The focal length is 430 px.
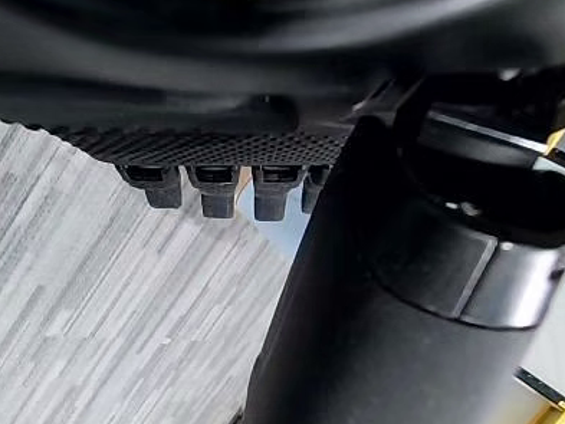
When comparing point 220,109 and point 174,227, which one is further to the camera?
point 174,227

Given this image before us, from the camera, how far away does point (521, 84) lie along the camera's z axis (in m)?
0.057

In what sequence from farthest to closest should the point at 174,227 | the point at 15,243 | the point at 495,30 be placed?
the point at 174,227 → the point at 15,243 → the point at 495,30

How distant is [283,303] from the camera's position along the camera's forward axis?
0.228 feet

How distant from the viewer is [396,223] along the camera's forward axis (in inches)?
2.21

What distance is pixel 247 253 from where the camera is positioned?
1569 mm

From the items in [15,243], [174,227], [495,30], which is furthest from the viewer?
[174,227]

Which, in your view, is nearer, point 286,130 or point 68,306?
point 286,130

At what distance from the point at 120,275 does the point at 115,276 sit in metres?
0.012

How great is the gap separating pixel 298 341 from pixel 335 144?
42mm

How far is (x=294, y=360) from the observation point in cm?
6.5

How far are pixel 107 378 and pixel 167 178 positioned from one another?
1.349 meters

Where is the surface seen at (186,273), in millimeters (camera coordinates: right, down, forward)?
(-301, 192, 1316)

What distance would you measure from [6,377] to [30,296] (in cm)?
23.5

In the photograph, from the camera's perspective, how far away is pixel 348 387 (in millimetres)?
62

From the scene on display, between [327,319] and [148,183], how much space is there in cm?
9.3

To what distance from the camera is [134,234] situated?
104.1 cm

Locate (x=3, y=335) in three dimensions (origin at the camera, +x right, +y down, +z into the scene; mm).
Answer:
(-599, 265, 881)

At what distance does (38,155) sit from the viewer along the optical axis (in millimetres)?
750

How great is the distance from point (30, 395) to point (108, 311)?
28.1 centimetres

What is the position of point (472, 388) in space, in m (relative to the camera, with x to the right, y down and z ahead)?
(0.026, 0.025, 0.060)

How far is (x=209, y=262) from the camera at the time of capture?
1390 millimetres
